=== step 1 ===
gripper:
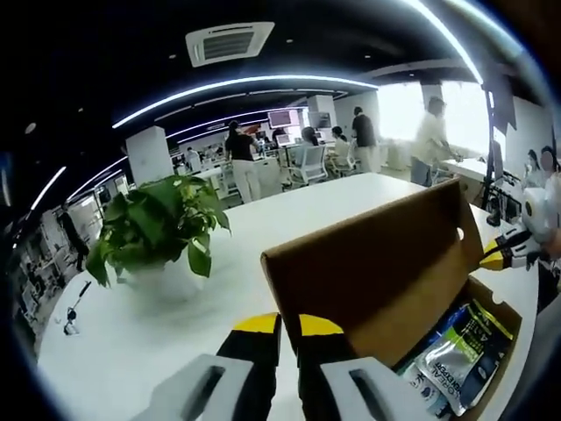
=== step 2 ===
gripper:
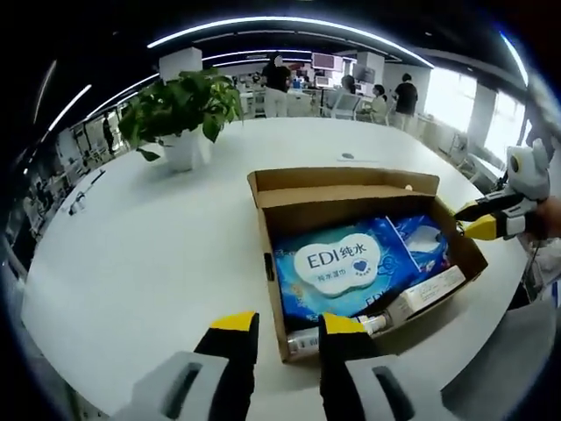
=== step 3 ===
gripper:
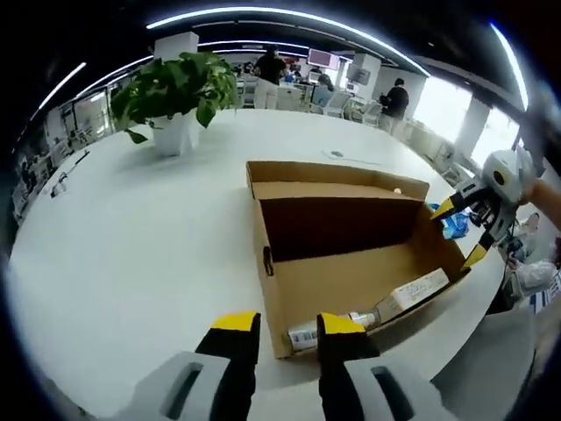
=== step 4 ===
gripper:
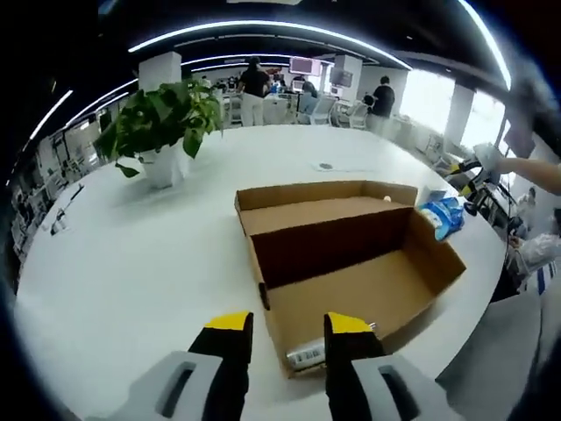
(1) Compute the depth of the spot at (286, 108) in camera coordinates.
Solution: Approximately 2.544m.
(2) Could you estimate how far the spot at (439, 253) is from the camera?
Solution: Approximately 0.235m.
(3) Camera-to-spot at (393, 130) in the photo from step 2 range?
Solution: Approximately 0.922m.
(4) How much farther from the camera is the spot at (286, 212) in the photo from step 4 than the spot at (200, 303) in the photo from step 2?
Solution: 0.089m.
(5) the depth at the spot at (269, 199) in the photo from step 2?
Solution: Approximately 0.250m.
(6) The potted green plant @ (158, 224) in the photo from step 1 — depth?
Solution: Approximately 0.244m.
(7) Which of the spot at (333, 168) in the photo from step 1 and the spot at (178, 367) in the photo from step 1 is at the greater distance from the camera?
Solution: The spot at (333, 168) in the photo from step 1.
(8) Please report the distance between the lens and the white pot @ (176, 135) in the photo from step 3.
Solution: Approximately 0.368m.
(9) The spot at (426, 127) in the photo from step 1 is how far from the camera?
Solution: Approximately 2.973m.
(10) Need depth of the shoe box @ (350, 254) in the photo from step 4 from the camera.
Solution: Approximately 0.290m.
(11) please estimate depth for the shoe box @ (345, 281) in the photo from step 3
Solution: Approximately 0.239m.
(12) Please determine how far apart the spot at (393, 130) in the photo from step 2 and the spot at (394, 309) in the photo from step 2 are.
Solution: Approximately 1.176m.
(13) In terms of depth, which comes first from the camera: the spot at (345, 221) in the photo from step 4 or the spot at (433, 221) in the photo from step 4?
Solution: The spot at (345, 221) in the photo from step 4.
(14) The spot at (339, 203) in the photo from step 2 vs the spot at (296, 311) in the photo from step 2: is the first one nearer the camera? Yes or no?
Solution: No.
